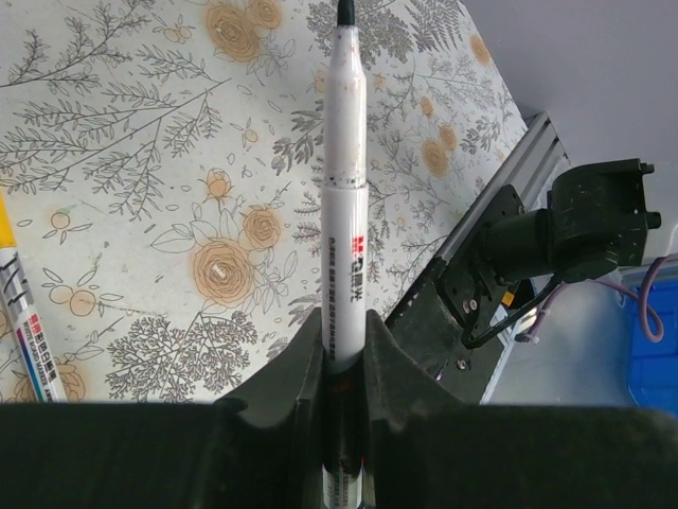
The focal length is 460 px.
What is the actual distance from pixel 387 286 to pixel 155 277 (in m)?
0.180

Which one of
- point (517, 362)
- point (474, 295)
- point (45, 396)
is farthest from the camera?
point (517, 362)

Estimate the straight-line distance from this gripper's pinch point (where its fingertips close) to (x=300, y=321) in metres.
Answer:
0.158

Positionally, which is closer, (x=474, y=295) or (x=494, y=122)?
(x=474, y=295)

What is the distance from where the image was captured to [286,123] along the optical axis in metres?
0.334

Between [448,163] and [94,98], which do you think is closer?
[94,98]

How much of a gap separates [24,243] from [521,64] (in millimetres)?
640

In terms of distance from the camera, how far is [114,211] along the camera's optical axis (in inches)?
9.56

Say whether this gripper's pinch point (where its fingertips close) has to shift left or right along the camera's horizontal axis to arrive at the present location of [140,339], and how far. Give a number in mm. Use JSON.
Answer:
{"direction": "left", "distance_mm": 104}

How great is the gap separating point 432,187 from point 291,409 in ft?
1.269

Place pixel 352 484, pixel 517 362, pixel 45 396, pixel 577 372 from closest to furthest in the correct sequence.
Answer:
pixel 352 484, pixel 45 396, pixel 517 362, pixel 577 372

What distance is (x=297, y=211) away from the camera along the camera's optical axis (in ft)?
1.058

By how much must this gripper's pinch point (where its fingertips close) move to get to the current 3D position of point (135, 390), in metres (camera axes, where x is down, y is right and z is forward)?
(0.047, -0.104, 0.081)

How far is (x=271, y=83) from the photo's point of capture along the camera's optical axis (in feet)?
1.094

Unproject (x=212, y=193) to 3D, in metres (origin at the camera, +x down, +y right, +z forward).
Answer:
(-0.037, -0.077, 0.282)

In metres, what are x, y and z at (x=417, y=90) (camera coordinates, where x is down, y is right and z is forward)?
(-0.164, 0.080, 0.455)

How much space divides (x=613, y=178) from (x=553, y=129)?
34.7 centimetres

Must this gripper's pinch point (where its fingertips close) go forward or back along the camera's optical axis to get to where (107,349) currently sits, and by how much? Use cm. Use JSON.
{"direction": "forward", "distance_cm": 7.7}

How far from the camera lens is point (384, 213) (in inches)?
15.00

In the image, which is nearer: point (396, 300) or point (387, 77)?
point (396, 300)

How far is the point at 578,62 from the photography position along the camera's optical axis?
1.956ft

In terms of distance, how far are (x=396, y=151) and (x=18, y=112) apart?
0.920 feet

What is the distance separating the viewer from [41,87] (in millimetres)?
234

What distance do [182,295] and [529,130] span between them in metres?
0.530

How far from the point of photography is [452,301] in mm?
398

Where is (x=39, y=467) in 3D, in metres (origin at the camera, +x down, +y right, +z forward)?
(0.015, -0.021, 0.032)

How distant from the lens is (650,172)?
343 millimetres
